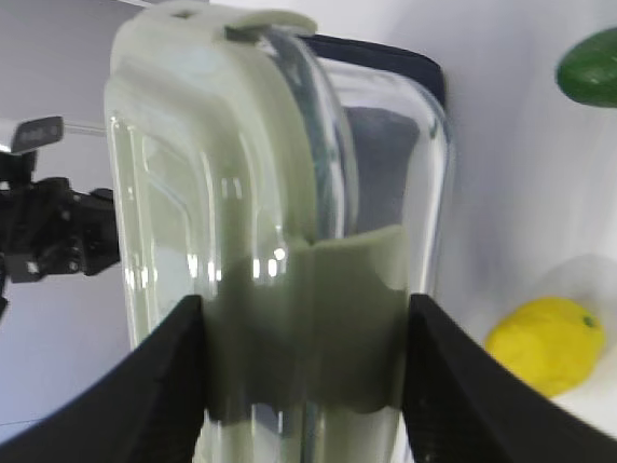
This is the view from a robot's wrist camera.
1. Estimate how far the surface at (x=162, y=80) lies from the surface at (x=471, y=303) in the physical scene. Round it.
0.30 m.
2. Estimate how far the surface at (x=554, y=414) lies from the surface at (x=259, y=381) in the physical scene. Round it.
0.05 m.
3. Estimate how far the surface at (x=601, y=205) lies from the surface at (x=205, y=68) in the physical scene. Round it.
0.26 m.
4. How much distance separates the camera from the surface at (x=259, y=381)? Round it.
0.10 m.
